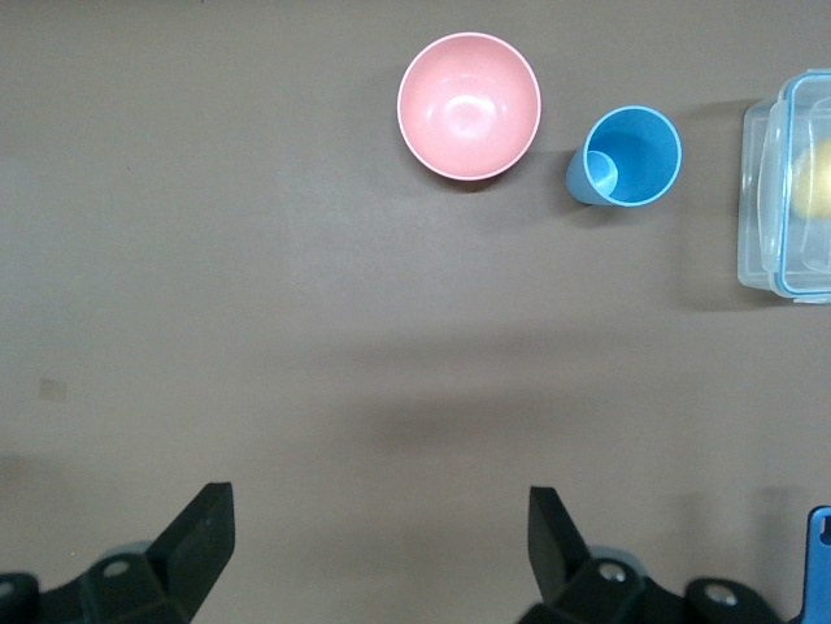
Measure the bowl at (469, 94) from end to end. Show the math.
Physical size: about 13.5 cm
Opposite edges: (469, 33), (469, 180)
Size in the image = 180 - 33 = 147 px
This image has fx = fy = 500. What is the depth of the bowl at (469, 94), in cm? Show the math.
Distance = focal length * physical size / size in the image = 500 * 13.5 / 147 = 45.9 cm
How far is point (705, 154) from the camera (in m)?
0.530
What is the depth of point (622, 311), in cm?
54.5
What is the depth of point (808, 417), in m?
0.553
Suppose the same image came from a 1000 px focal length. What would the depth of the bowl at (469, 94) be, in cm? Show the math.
Distance = focal length * physical size / size in the image = 1000 * 13.5 / 147 = 91.8 cm
